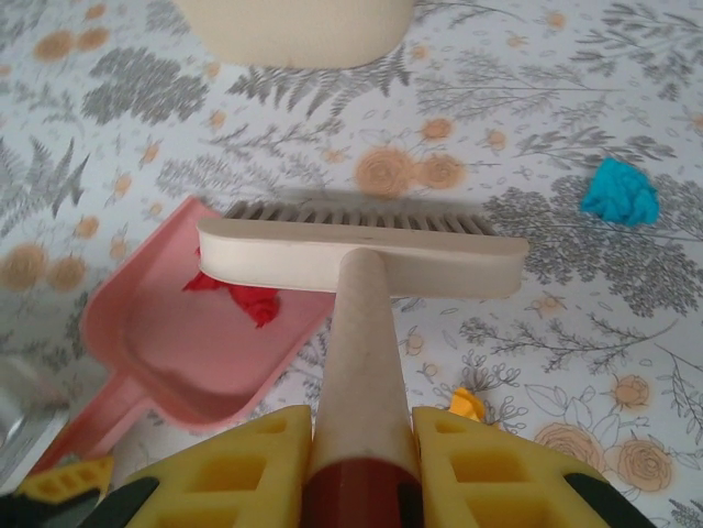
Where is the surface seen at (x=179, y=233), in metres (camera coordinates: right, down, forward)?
(-0.131, -0.022, 0.320)

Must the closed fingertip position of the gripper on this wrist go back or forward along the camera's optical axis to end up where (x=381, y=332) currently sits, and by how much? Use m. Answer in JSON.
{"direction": "forward", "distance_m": 0.026}

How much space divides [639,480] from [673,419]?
1.58 inches

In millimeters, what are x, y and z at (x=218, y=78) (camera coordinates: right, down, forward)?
(-122, -165, 380)

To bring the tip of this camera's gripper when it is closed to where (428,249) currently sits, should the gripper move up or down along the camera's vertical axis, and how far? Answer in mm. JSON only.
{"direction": "up", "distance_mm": 42}

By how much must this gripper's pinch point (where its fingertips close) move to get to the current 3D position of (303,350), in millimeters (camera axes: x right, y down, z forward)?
(-35, 21, 190)

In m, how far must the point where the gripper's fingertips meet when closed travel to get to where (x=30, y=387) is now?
0.144

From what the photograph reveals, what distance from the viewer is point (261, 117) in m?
0.358

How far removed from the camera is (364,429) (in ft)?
0.271

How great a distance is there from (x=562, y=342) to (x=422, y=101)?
0.687ft

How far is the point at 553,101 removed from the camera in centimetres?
32.9

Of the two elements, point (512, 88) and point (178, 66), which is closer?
point (512, 88)

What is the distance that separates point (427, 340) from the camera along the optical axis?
0.276m

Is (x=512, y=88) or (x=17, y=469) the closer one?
(x=17, y=469)

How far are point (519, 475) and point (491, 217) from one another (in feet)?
0.817

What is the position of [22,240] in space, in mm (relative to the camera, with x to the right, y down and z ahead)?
(-269, -19, 343)

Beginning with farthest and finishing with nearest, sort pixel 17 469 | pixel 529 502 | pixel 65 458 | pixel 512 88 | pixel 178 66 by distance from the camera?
pixel 178 66
pixel 512 88
pixel 65 458
pixel 17 469
pixel 529 502

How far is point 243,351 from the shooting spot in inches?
11.32

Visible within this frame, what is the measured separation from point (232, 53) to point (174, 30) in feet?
0.291

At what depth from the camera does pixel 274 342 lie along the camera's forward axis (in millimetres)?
287

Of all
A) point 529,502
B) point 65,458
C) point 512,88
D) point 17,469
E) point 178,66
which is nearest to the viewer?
point 529,502

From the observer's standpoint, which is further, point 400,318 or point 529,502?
point 400,318

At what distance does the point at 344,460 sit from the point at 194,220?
28.1 cm

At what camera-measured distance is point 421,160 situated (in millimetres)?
324

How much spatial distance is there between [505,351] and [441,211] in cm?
10.5

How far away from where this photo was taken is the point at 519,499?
0.061 m

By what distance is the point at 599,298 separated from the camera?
0.892 feet
